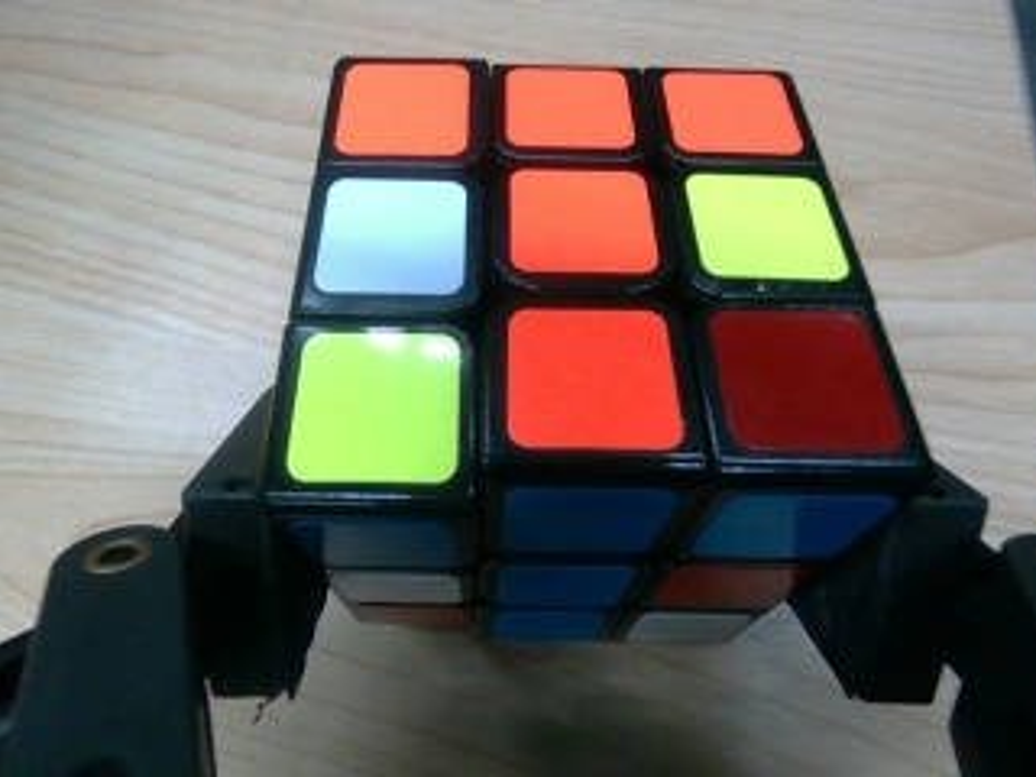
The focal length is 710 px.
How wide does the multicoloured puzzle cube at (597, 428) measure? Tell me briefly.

Roughly 0.053 m.

